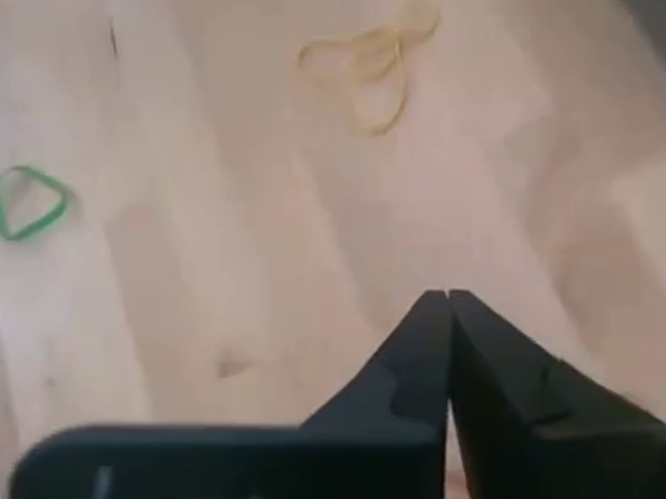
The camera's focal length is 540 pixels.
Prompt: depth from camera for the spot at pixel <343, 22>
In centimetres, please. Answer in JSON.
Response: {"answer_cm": 33.3}

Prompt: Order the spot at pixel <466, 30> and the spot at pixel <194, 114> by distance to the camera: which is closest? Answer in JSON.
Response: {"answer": "spot at pixel <466, 30>"}

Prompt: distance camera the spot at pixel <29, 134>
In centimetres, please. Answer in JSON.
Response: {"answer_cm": 40.6}

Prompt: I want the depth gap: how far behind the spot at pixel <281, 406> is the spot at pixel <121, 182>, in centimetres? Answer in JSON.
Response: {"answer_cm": 6.8}

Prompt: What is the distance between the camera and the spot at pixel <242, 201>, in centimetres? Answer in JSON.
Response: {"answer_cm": 33.3}

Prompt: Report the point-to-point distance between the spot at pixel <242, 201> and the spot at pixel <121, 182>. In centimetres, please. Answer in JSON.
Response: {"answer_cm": 9.2}

